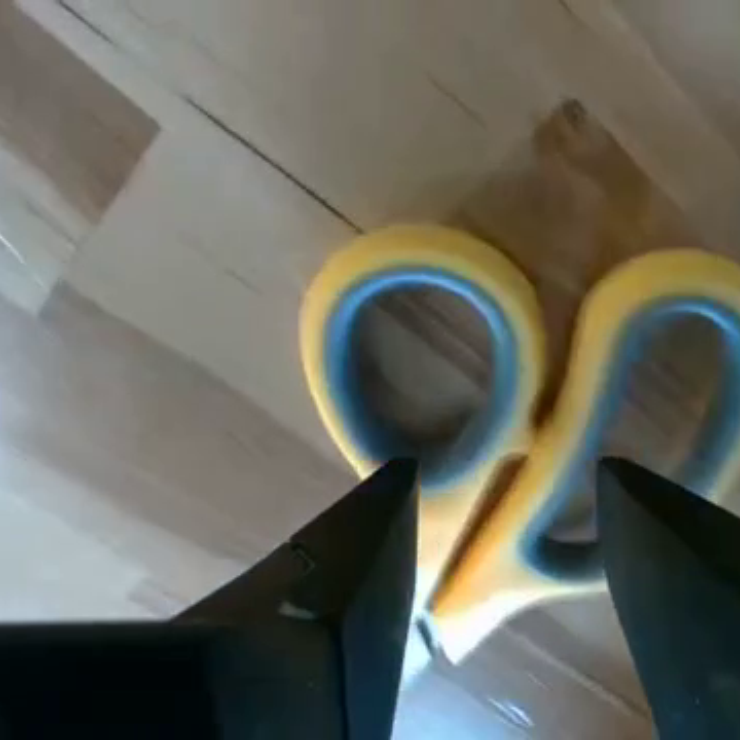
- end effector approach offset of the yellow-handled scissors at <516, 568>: 0.010 meters
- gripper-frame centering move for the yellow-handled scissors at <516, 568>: 0.001 meters to the right, 0.022 meters down
